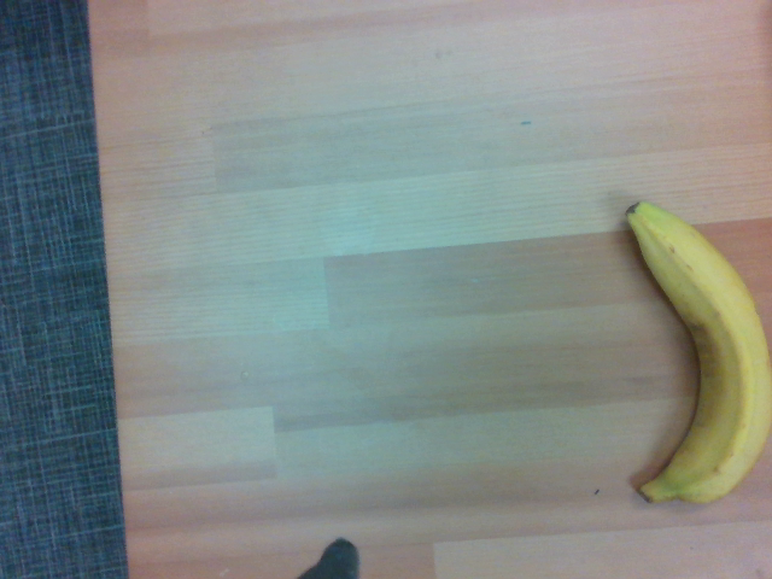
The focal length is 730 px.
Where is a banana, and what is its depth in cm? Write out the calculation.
Location: (711, 357)
Opposite edges: (697, 231), (707, 501)
Size in pixels = √((707 − 697)² + (501 − 231)²) = 270 px
True size ≈ 14.4 cm
Distance from the camera = focal length × true size / size in pixels = 730 × 14.4 / 270 = 38.9 cm
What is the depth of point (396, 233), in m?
0.429
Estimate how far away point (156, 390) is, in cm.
43.2
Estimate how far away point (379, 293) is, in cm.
42.8
